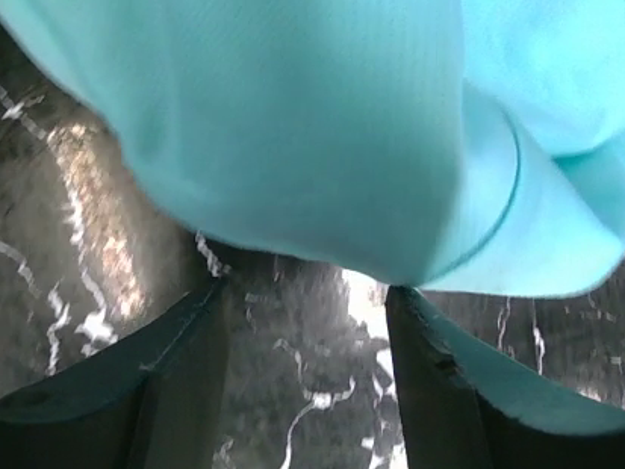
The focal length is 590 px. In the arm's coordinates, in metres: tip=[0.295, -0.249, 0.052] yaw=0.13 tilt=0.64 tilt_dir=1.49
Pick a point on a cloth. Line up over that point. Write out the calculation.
Cloth: at (377, 65)
Spot straight below the gripper: (290, 253)
Error right in the picture: about 0.003 m
Error up in the picture: about 0.057 m
Picture right, in the arm's axes = (cos(yaw), sin(yaw)) = (cos(0.13), sin(0.13)) = (0.992, 0.130)
Picture up, in the arm's axes = (-sin(yaw), cos(yaw)) = (-0.130, 0.992)
Move = error right * picture right + error up * picture up = 0.003 * (0.992, 0.130) + 0.057 * (-0.130, 0.992) = (-0.004, 0.057) m
Goal = tip + move = (0.295, -0.249) + (-0.004, 0.057) = (0.291, -0.192) m
Distance to move = sqrt((-0.004)^2 + 0.057^2) = 0.057 m
Lined up before moving (within 0.02 m)? 0.057 >= 0.02, so no
